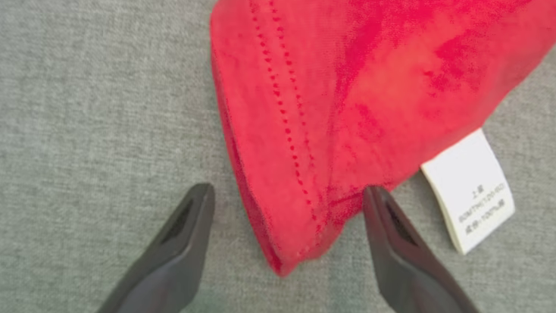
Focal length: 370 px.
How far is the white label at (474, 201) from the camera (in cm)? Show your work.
Actual size ≈ 3.1 cm
Edges: (449, 148), (490, 234)
Size in pixels = √((490 - 449)² + (234 - 148)²) = 95 px
Distance = focal length × actual size / size in pixels = 370 × 3.1 / 95 = 12.1 cm
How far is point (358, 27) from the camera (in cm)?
11.5
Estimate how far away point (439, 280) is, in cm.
7.4
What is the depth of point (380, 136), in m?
0.11
